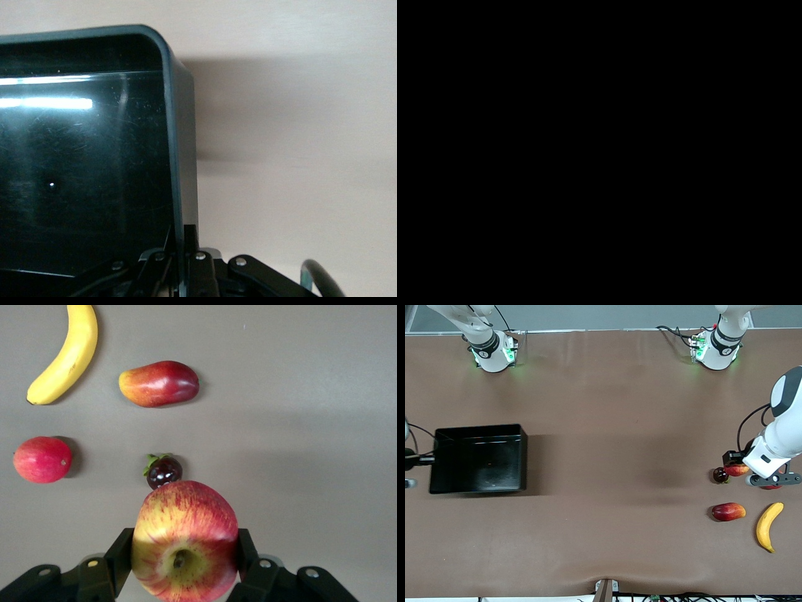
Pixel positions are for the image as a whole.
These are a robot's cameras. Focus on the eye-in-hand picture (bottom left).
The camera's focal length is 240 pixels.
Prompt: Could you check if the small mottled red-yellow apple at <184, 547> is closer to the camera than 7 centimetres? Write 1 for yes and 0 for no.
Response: 0

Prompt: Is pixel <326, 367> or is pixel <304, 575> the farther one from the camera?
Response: pixel <326, 367>

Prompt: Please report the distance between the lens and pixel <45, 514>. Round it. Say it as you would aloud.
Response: forty-five centimetres

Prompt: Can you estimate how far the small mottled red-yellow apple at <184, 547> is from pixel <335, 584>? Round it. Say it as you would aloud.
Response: seven centimetres

